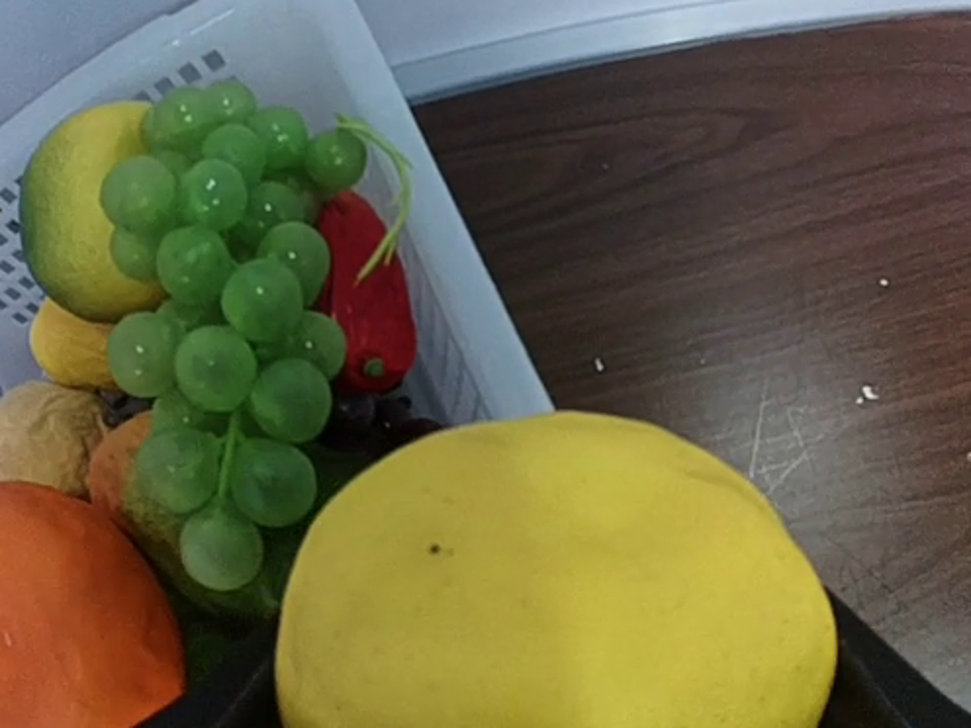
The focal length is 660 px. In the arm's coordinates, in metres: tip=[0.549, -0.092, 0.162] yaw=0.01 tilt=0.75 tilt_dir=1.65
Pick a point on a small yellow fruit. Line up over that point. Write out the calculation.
Small yellow fruit: pixel (67, 345)
Where the gripper would land: (564, 627)
Offset right in the image ≈ -0.197 m
Offset up in the image ≈ 0.063 m
Image right, in the arm's axes = (cos(yaw), sin(yaw)) = (cos(0.01), sin(0.01)) = (1.000, 0.010)
Image up, in the arm's axes = (-sin(yaw), cos(yaw)) = (-0.010, 1.000)
Move = offset right · image right + offset up · image up = -0.197 · (1.000, 0.010) + 0.063 · (-0.010, 1.000) = (-0.198, 0.061) m
Target = tip + move = (0.549, -0.092) + (-0.198, 0.061) = (0.351, -0.031) m
Distance to move = √((-0.198)² + 0.061²) = 0.207 m
Lined up already (within 0.02 m)? 0.207 ≥ 0.02, so no
